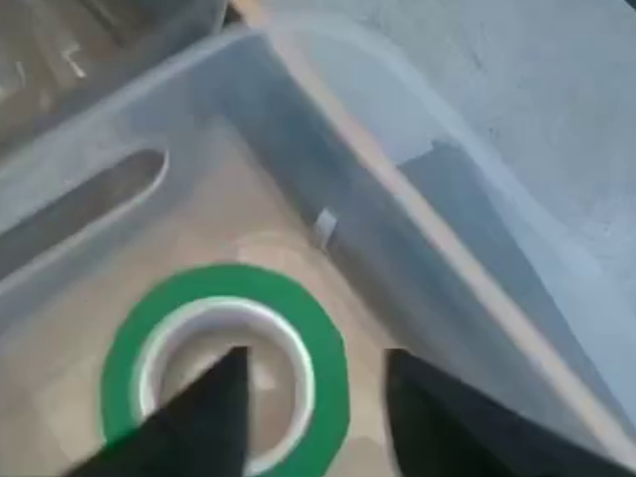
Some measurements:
The TCP must translate sideways to align with the green tape roll near [151, 322], by 4.0 centimetres to the left.
The along-axis distance from the fingertips to the green tape roll near [151, 322] works out to 2.4 centimetres.
